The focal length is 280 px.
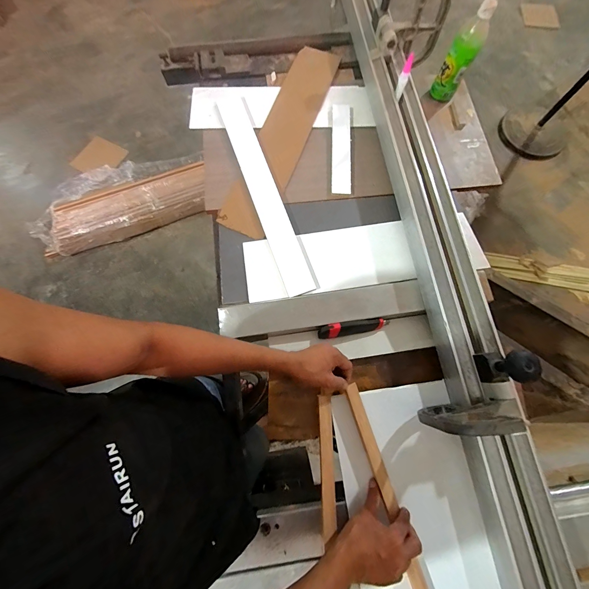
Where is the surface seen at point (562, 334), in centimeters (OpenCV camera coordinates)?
(103.8, 15.5, 107.1)

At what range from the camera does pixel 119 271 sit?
1482 mm

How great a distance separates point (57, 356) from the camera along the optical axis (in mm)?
226

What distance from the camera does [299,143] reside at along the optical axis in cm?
73.6

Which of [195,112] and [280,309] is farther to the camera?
[195,112]

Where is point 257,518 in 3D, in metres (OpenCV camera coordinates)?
(-0.065, 0.393, 0.486)

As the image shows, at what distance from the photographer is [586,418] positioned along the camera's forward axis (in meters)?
1.189

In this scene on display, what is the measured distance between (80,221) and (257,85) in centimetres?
116.6

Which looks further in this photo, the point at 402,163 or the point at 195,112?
the point at 195,112

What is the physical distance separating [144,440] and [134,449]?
0.089 ft

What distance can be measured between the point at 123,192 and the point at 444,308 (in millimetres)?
1593

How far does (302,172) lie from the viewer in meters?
0.714

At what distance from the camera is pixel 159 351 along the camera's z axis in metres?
0.367

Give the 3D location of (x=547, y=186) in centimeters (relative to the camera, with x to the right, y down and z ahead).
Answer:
(147.8, -63.2, 161.6)

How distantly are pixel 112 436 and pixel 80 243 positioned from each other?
159.8 cm

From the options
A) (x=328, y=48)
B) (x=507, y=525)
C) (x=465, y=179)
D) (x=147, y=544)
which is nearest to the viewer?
(x=147, y=544)

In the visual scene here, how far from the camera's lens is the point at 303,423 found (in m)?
0.555

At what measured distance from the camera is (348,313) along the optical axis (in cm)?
57.9

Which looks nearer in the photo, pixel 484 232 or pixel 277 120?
pixel 277 120

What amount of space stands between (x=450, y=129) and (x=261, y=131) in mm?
515

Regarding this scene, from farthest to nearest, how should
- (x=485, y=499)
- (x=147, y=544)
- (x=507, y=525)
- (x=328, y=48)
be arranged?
(x=328, y=48) > (x=485, y=499) > (x=507, y=525) > (x=147, y=544)

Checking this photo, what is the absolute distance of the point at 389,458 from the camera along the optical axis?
512 millimetres

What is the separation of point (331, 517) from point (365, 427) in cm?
15.3
